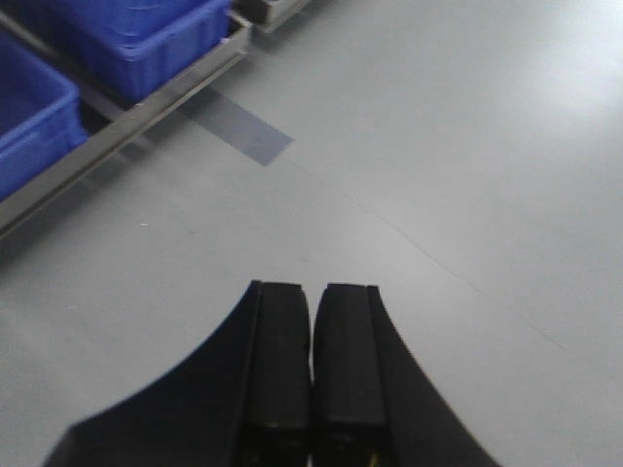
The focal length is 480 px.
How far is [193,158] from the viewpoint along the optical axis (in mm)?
1352

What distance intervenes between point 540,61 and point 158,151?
1.483 meters

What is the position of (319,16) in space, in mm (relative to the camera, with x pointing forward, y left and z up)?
(1861, -75, 757)

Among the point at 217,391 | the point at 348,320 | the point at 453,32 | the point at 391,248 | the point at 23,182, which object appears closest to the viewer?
the point at 217,391

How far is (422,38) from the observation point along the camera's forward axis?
187.1cm

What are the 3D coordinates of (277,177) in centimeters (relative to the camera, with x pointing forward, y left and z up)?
(136.5, 6.4, 9.8)

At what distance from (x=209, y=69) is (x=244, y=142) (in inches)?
10.23

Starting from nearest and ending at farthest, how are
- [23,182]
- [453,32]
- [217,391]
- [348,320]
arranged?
[217,391] → [348,320] → [23,182] → [453,32]

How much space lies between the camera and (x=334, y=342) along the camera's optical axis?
10.9 centimetres

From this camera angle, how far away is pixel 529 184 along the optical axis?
1.476 meters

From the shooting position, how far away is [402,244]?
128.4 centimetres

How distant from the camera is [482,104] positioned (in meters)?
1.675

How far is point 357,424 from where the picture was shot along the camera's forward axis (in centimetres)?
8.6

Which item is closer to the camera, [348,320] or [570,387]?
[348,320]

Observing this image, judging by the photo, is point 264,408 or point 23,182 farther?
point 23,182

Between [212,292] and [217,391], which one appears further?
[212,292]

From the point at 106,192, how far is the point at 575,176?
1401mm

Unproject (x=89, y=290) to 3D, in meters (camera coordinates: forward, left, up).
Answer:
(1.087, 0.474, -0.176)

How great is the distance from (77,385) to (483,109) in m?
1.459

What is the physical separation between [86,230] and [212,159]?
15.05 inches

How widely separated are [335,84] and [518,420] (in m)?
1.130

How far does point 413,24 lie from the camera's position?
6.264 feet

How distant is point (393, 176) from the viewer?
4.663 ft
